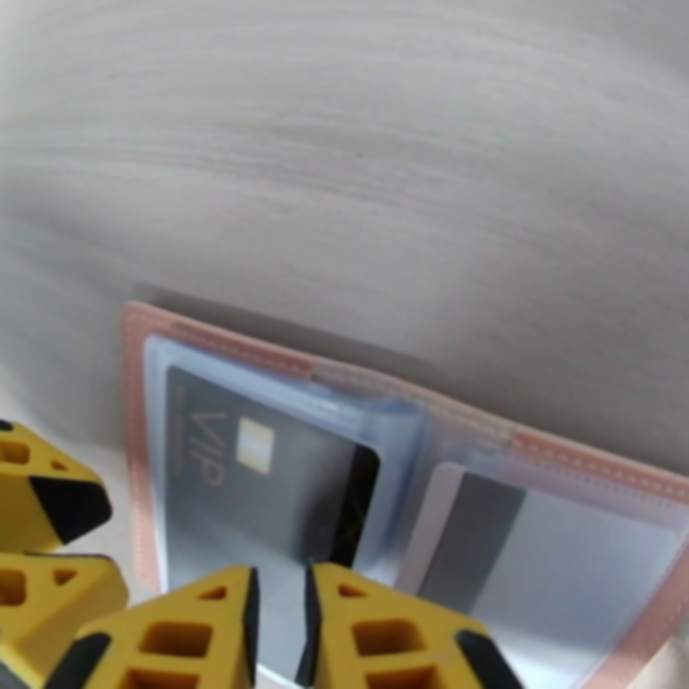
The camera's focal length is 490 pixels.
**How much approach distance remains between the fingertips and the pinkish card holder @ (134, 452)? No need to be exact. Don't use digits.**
six centimetres

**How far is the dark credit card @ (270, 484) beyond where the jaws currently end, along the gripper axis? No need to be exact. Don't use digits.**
two centimetres

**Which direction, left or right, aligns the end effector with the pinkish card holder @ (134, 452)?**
left

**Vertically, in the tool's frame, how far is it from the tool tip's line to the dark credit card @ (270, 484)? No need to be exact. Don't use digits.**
up: one centimetre

